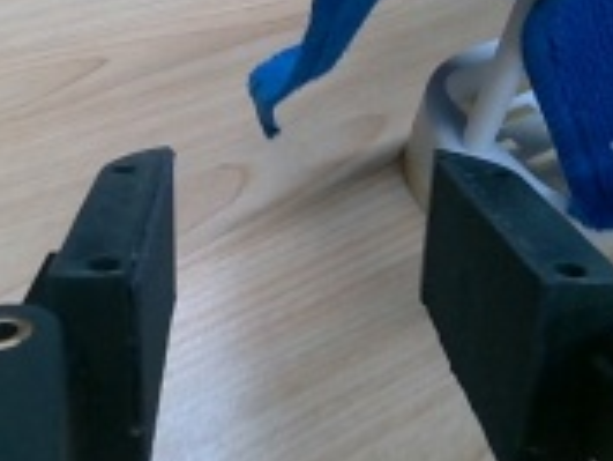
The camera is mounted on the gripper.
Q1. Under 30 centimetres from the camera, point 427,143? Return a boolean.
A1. true

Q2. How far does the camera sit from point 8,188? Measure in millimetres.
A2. 197 millimetres from the camera.

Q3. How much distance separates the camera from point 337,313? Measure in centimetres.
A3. Close to 19.0 centimetres.

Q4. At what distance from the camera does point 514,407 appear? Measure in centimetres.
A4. The depth is 8.1 centimetres.

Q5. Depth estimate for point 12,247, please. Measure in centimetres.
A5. Depth: 18.6 centimetres.

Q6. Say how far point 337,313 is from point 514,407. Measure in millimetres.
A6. roughly 110 millimetres

